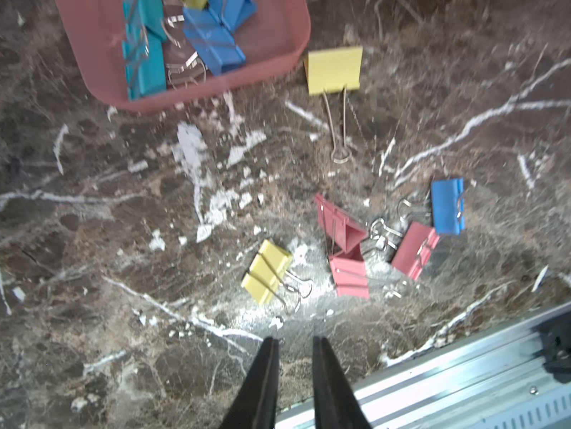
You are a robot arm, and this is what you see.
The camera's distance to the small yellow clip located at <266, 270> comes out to 23.8 cm.
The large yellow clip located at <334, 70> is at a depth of 22.2 cm.
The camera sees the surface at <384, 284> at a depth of 25.8 cm.
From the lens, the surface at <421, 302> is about 26.1 cm away.
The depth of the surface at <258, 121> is 23.7 cm.
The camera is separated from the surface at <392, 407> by 26.8 cm.
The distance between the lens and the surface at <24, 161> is 23.1 cm.
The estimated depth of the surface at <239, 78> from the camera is 21.6 cm.
